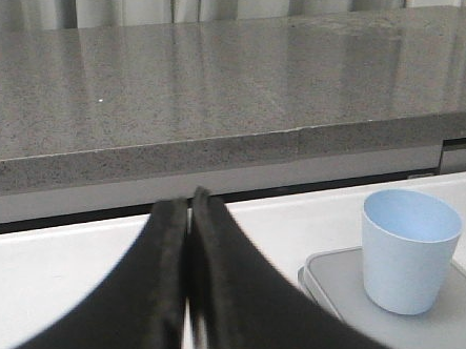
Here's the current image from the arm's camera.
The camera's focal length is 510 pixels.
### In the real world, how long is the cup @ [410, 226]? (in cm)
10 cm

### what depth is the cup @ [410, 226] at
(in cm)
45 cm

